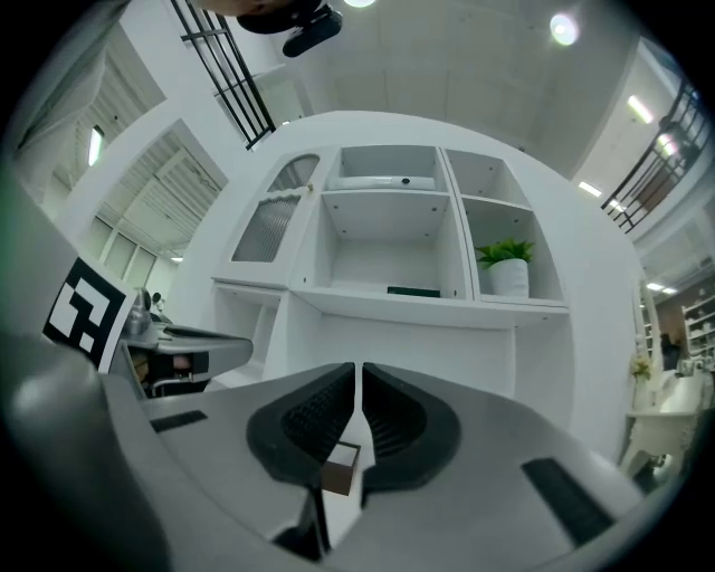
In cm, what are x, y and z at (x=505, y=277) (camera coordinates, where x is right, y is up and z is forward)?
(34.5, 1.5, 32.3)

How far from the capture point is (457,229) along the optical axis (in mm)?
365

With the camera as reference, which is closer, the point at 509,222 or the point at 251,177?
the point at 509,222

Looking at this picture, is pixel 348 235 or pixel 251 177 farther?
pixel 251 177

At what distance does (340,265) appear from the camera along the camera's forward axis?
65.4 cm

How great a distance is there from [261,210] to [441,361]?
76.5 centimetres

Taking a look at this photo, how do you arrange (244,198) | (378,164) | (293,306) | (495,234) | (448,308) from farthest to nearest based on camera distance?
(244,198) > (378,164) > (495,234) > (293,306) > (448,308)

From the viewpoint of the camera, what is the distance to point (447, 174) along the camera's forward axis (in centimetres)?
44.3

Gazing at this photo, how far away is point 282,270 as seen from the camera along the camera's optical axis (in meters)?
0.377

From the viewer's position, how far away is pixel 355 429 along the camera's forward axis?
0.413 metres

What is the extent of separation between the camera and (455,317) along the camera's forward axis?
386 mm

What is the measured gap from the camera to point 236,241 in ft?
1.500

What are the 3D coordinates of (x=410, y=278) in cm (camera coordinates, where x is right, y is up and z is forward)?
(18.6, 1.9, 58.5)

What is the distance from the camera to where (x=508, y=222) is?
0.422 metres

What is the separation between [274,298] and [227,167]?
5.969 feet

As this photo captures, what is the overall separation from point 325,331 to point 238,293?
0.305 meters

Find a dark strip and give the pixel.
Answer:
(413,292)

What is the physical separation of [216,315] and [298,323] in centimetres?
27.4
